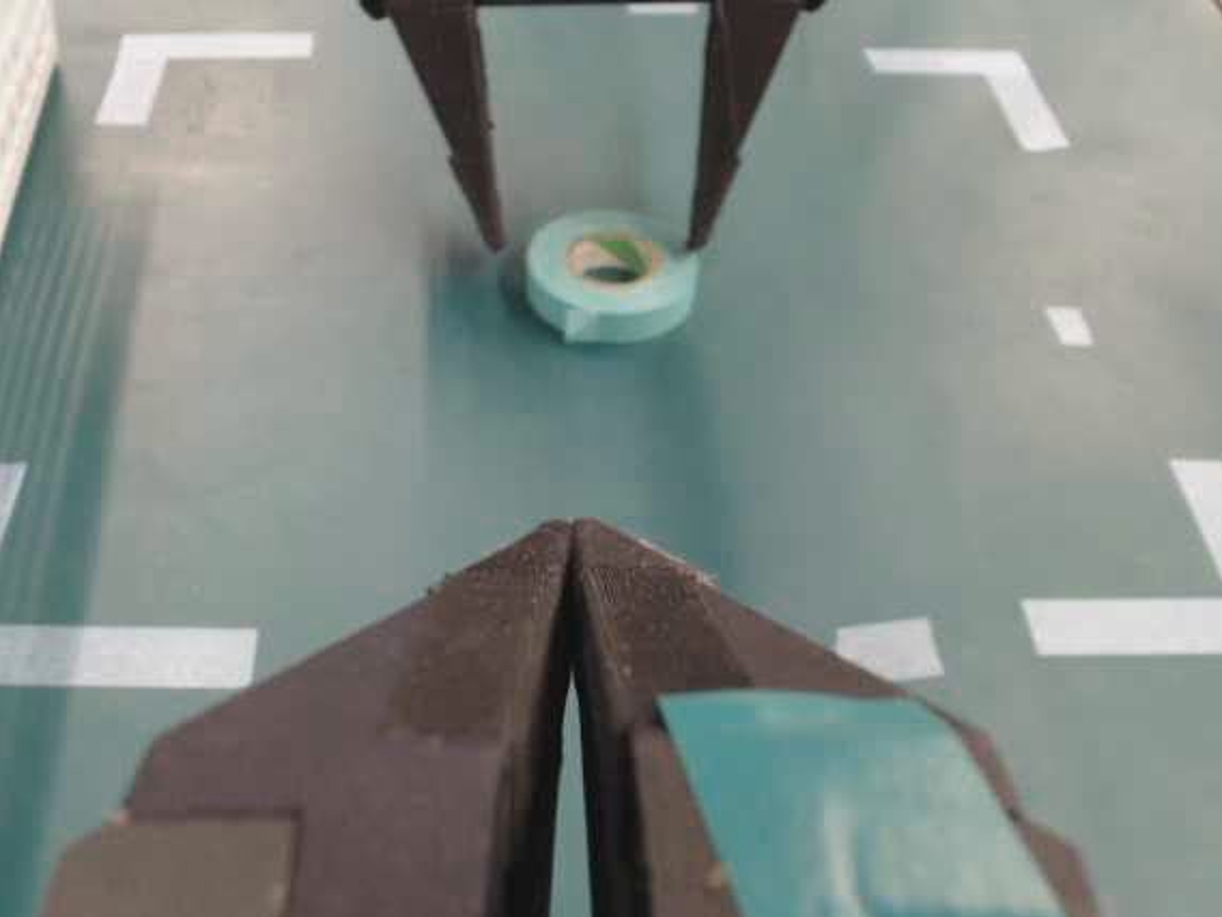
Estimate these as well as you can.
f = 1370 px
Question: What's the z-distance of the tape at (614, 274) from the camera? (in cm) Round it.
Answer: 43

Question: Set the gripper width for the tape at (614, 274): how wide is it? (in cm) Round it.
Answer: 5

